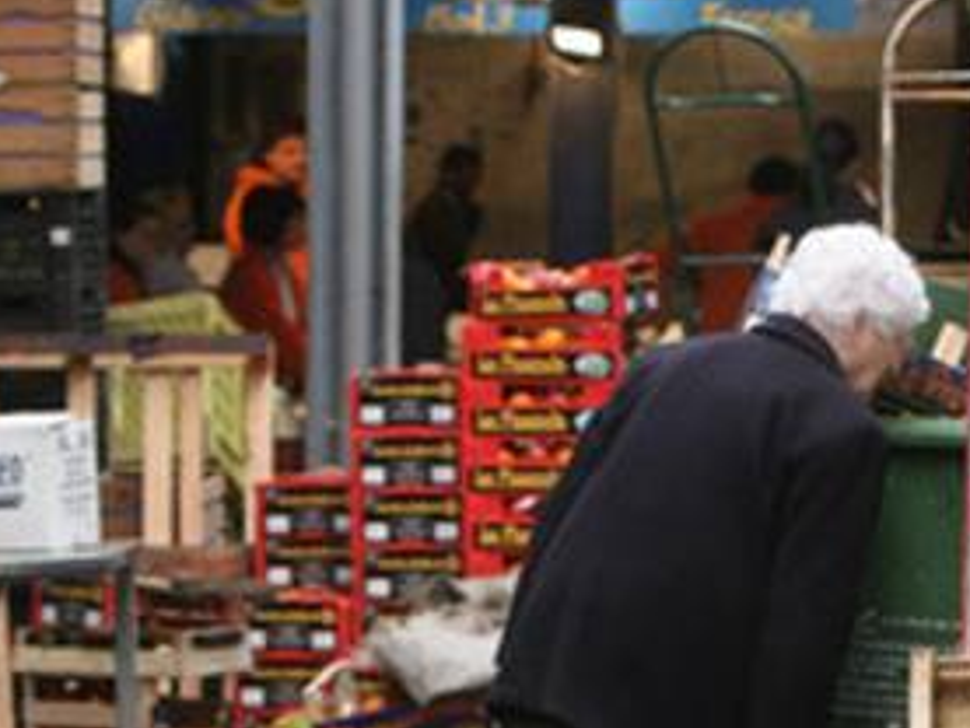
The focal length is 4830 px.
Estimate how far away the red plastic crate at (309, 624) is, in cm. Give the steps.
Opposite edges: (250, 631), (355, 632)
Real size ≈ 36.2 cm
Size in pixels = √((355 − 250)² + (632 − 631)²) = 105 px
Distance from the camera = focal length × real size / size in pixels = 4830 × 36.2 / 105 = 1665.2 cm
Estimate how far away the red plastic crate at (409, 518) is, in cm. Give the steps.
Opposite edges: (355, 517), (460, 521)
Real size ≈ 37.1 cm
Size in pixels = √((460 − 355)² + (521 − 517)²) = 105 px
Distance from the camera = focal length × real size / size in pixels = 4830 × 37.1 / 105 = 1706.6 cm
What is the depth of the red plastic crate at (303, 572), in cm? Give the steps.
Opposite edges: (256, 570), (351, 570)
Real size ≈ 33.7 cm
Size in pixels = 351 − 256 = 95 px
Distance from the camera = focal length × real size / size in pixels = 4830 × 33.7 / 95 = 1713.4 cm
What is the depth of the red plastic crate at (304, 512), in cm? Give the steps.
Opposite edges: (257, 507), (352, 507)
Real size ≈ 33.6 cm
Size in pixels = 352 − 257 = 95 px
Distance from the camera = focal length × real size / size in pixels = 4830 × 33.6 / 95 = 1708.3 cm
